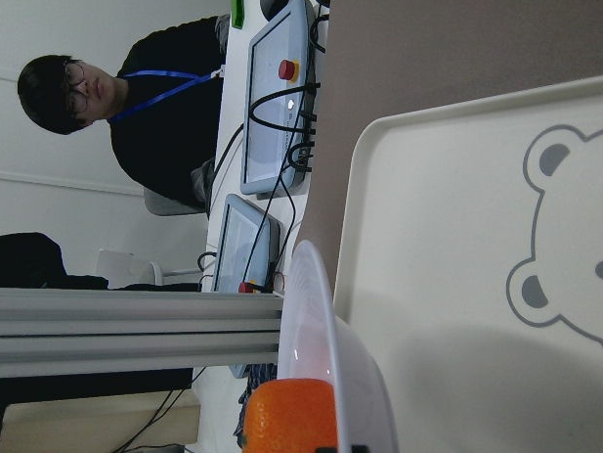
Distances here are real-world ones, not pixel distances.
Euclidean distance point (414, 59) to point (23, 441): 1016 millimetres.
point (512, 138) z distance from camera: 257 millimetres.
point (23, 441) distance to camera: 900 millimetres.
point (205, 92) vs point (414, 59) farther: Point (205, 92).
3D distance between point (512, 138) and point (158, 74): 1219 millimetres.
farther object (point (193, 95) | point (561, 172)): Point (193, 95).
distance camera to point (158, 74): 1289 millimetres.
